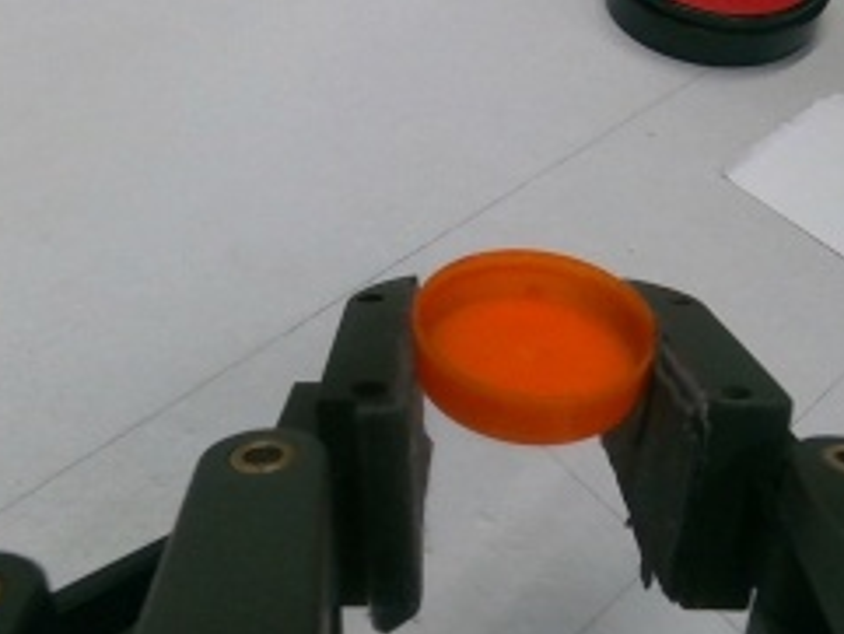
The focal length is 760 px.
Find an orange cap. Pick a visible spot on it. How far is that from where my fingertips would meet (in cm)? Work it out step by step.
Where the fingertips would meet: at (499, 384), depth ≈ 10.8 cm
Orange cap: at (534, 331), depth ≈ 8.3 cm
Forward = object depth − fingertip depth = 8.3 − 10.8 = -2.5 cm
Right of the fingertips ≈ 0.3 cm
Down from the fingertips ≈ -0.5 cm
Straight-line distance = √(forward² + right² + down²) = √((-2.5)² + 0.3² + (-0.5)²) = 2.6 cm
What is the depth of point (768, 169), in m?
0.208
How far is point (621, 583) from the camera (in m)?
0.145
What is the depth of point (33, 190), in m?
0.196
